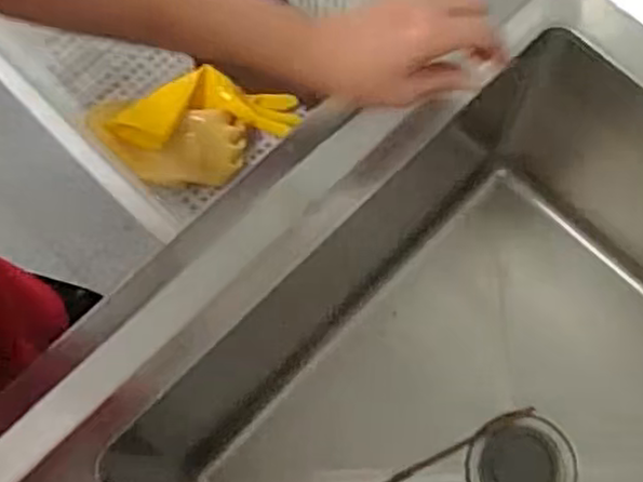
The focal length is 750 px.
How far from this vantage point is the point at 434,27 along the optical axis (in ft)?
1.605

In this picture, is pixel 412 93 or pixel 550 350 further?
pixel 550 350

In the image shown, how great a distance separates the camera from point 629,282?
2.669ft

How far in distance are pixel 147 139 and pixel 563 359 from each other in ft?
2.168

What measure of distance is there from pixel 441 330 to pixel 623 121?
29.9cm

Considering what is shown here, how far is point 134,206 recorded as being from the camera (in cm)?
76.4

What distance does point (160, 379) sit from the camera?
546mm

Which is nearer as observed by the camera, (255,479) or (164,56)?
(255,479)

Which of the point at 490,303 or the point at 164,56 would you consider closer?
the point at 490,303

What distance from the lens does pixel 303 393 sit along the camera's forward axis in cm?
80.7

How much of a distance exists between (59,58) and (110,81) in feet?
0.282

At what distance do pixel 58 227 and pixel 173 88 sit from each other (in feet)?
1.627

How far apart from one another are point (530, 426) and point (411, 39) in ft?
1.559

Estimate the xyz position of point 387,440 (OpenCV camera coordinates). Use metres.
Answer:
(0.071, 0.213, 0.793)

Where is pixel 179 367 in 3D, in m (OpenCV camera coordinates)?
(-0.102, 0.092, 0.550)

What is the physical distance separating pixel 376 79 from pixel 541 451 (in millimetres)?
475

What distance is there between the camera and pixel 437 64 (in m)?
0.510

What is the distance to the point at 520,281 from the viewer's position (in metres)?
0.827

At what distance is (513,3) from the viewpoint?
61.1 cm

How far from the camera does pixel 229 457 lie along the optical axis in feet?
2.571

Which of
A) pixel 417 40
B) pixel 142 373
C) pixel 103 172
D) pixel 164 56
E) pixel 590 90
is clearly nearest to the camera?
pixel 417 40

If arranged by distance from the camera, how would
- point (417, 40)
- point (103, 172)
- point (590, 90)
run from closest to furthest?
point (417, 40) → point (590, 90) → point (103, 172)

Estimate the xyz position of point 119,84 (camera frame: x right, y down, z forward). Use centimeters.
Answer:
(-31.6, -24.6, 121.4)
